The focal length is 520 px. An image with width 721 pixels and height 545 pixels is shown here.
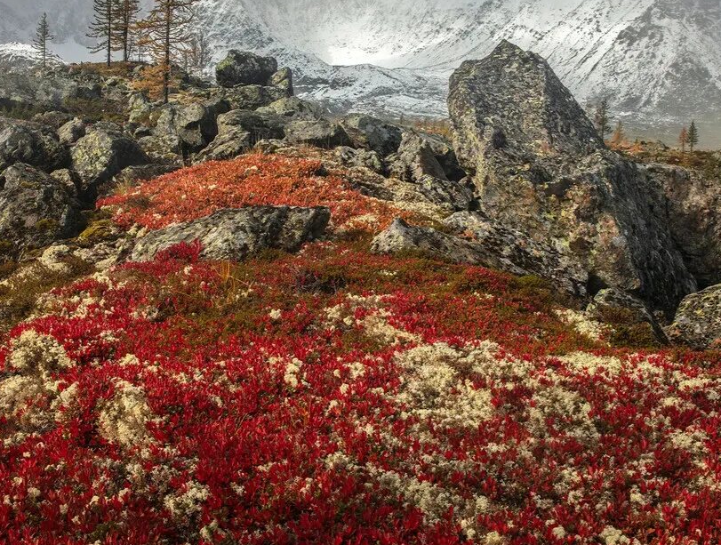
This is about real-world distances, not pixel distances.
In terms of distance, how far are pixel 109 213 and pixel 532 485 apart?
22.7 metres

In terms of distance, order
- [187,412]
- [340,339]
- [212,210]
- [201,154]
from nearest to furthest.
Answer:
[187,412]
[340,339]
[212,210]
[201,154]

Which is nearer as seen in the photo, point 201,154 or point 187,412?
point 187,412

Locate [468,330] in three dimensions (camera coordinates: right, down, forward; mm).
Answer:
(2757, 1440, 13673)

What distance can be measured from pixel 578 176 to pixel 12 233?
964 inches

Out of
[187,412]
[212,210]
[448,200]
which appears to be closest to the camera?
[187,412]

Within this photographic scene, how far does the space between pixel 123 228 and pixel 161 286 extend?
9346mm

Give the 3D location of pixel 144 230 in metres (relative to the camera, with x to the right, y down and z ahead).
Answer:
(-9.60, -1.90, 22.46)

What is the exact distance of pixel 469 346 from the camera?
42.1 ft

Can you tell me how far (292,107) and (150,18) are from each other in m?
27.7

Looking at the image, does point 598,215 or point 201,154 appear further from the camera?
point 201,154

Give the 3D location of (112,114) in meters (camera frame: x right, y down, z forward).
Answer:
(-26.41, -16.88, 52.61)

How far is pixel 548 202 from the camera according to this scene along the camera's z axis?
23.7 meters

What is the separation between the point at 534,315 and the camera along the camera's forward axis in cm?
1522

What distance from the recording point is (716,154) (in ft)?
123

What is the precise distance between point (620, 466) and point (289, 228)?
14158 mm

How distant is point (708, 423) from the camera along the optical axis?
32.6ft

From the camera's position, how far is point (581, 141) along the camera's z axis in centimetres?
2978

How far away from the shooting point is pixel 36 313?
47.5 feet

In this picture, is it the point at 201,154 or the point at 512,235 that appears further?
the point at 201,154

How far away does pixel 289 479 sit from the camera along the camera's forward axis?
8.56 metres

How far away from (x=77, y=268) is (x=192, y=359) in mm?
9455

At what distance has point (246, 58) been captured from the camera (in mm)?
66892
